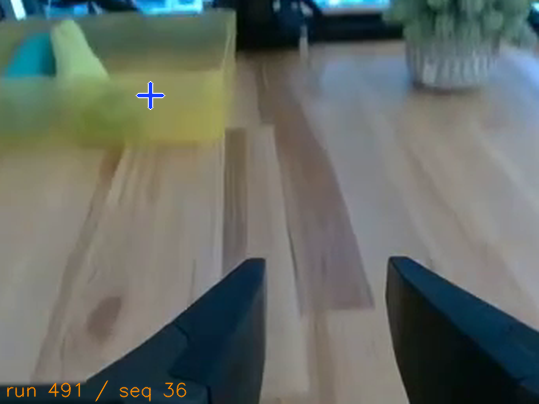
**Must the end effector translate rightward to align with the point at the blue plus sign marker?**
Nope

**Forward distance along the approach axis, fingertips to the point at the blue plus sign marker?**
32.7 centimeters

